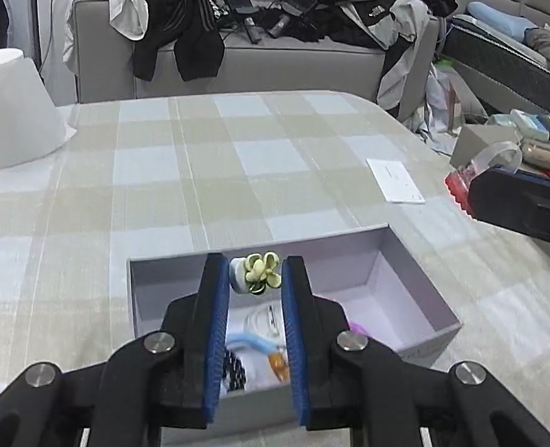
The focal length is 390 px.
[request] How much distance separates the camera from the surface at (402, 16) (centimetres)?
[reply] ~123.6 centimetres
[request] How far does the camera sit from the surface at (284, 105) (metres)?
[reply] ~0.577 metres
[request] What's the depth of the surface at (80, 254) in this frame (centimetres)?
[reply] ~29.6 centimetres
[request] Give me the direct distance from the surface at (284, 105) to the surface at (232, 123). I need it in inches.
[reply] ~4.2 inches
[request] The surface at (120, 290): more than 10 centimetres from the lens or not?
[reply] yes
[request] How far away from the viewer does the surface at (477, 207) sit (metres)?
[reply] ~0.123 metres
